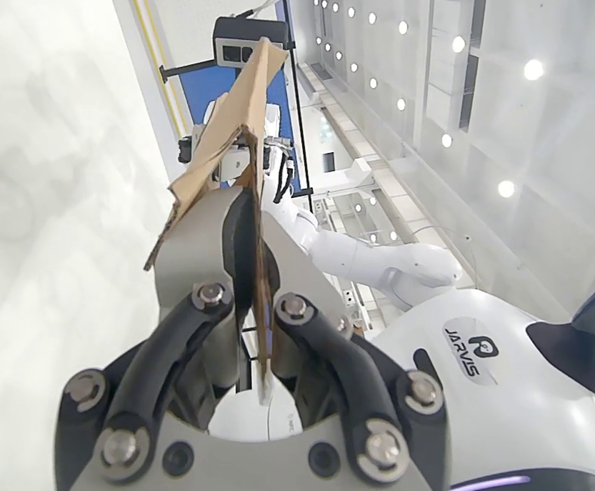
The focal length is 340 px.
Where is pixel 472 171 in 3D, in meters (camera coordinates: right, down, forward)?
(2.461, -1.040, 5.001)

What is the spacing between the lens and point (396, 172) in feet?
21.460

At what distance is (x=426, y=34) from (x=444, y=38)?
339 mm

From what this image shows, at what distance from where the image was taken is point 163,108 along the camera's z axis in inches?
110.59

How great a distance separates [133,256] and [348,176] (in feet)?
20.917

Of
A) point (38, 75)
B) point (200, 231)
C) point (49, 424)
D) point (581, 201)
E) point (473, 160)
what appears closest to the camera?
point (200, 231)

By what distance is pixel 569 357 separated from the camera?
49.6 cm

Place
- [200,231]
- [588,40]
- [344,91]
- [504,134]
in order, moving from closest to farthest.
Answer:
1. [200,231]
2. [588,40]
3. [504,134]
4. [344,91]

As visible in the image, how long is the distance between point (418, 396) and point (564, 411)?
49.4 centimetres

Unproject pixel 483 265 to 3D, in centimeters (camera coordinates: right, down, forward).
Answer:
(264.7, 27.7, 517.1)

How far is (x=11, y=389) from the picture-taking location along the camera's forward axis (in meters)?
0.246

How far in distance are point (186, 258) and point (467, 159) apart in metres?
5.647

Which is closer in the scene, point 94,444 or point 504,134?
point 94,444

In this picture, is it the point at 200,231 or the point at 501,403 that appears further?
the point at 501,403

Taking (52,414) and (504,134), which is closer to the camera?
(52,414)

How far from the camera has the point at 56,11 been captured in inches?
14.16

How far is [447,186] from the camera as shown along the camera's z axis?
5465 mm

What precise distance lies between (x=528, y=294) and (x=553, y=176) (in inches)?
59.87

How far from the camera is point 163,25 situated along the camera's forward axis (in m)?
2.514

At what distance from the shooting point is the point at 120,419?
0.199 feet

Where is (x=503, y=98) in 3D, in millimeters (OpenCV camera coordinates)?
(2463, -1756, 4162)

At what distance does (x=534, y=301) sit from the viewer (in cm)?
445.7

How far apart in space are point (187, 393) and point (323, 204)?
653.3 centimetres
